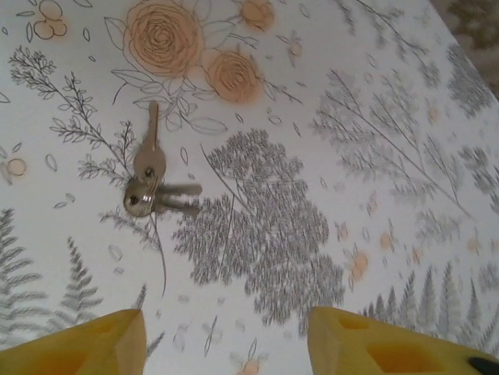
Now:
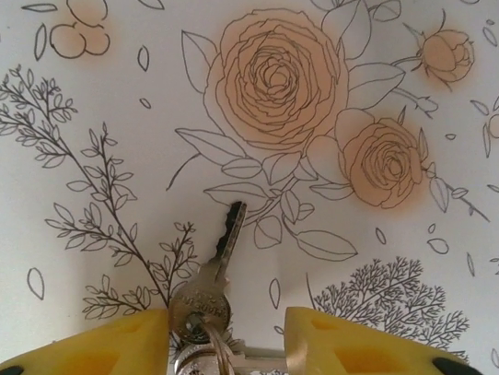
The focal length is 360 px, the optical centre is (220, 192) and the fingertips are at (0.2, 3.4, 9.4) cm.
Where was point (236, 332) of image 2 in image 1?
[167, 178]
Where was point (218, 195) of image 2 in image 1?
[141, 104]
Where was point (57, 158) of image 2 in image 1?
[50, 93]
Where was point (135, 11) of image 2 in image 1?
[77, 9]
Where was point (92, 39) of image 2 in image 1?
[56, 27]
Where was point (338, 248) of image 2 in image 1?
[215, 127]
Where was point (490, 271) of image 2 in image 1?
[309, 132]
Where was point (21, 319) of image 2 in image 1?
[46, 182]
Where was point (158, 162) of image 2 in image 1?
[105, 89]
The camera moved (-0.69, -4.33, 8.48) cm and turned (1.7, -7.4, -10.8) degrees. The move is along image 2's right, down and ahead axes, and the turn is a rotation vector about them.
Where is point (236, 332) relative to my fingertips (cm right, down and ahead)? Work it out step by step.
Match in image 1: (167, 178)
Lens distortion: small
Corrected for the turn = (167, 178) rotated by (-1.7, 7.4, 10.8) degrees = (216, 183)
Disparity in y = 183 - 332 = -149 px
Pixels from centre = 183 - 192 = -9 px
Depth = (focal length * move down - pixels from centre * move ahead) / disparity = (360 * (-4.33) - (-9) * 8.48) / (-149) = (-1558.8 - (-76.32)) / (-149) = -1482.48 / (-149) = 9.9 cm
Right of the camera = (x - centre x) * depth / focal length = (236 - 220) * 9.9 / 360 = 0.4 cm
Down from the camera = (y - centre y) * depth / focal length = (332 - 192) * 9.9 / 360 = 3.9 cm
Offset = (right, down, depth) - fingertips = (0.4, 3.9, 9.9) - (0.2, 3.4, 9.4) = (0.2, 0.5, 0.5) cm
If I closed now, would that point be between the fingertips? yes
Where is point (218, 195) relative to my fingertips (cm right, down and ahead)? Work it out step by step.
Match in image 1: (141, 104)
Lens distortion: small
Corrected for the turn = (141, 104) rotated by (-1.7, 7.4, 10.8) degrees = (205, 108)
Disparity in y = 108 - 195 = -87 px
Pixels from centre = 108 - 192 = -84 px
Depth = (focal length * move down - pixels from centre * move ahead) / disparity = (360 * (-4.33) - (-84) * 8.48) / (-87) = (-1558.8 - (-712.32)) / (-87) = -846.48 / (-87) = 9.7 cm
Right of the camera = (x - centre x) * depth / focal length = (218 - 220) * 9.7 / 360 = -0.1 cm
Down from the camera = (y - centre y) * depth / focal length = (195 - 192) * 9.7 / 360 = 0.1 cm
Offset = (right, down, depth) - fingertips = (-0.1, 0.1, 9.7) - (0.2, 3.4, 9.4) = (-0.3, -3.3, 0.3) cm
If I closed now, would that point be between the fingertips? no
